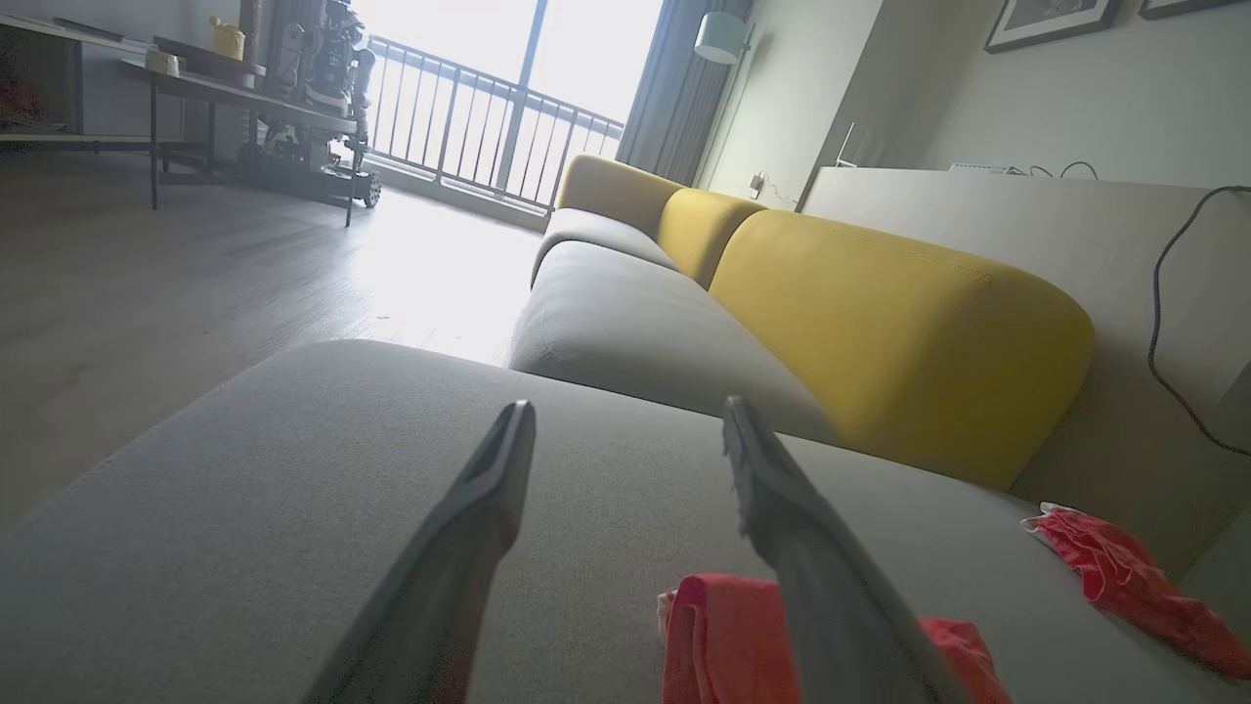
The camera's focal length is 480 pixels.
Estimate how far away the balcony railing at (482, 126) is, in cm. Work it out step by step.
Real size ≈ 78.6 cm
Opposite edges: (462, 185), (499, 78)
Apparent size = √((499 - 462)² + (185 - 78)²) = 113 px
Distance from the camera = focal length · real size / apparent size = 480 · 78.6 / 113 = 333.9 cm
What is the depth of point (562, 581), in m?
0.276
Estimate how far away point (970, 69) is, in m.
1.497
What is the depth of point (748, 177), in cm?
246.8
